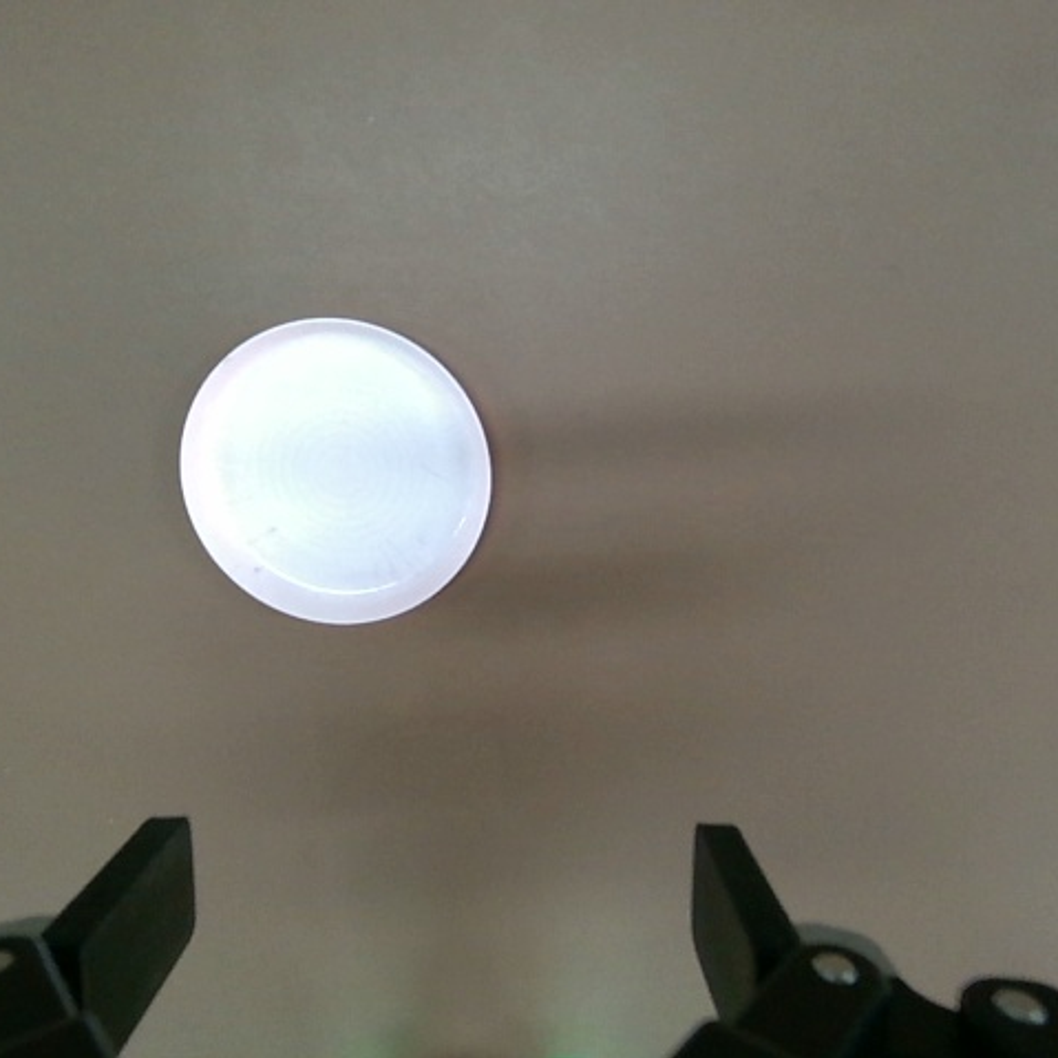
**Could you tell me the width of the empty pink plate in inches?**
About 7.3 inches.

